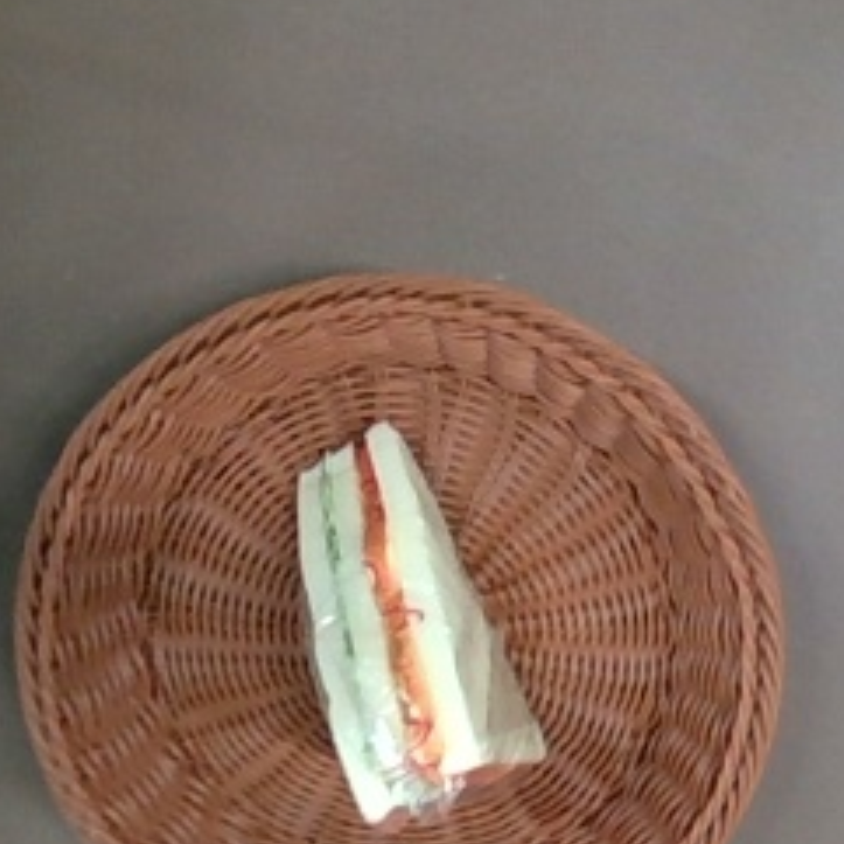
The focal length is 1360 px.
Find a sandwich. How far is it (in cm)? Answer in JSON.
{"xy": [432, 719], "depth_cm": 46.6}
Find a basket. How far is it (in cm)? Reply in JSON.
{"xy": [593, 506], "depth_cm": 54.9}
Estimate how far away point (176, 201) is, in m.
0.53
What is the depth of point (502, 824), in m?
0.58
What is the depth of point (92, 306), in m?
0.54
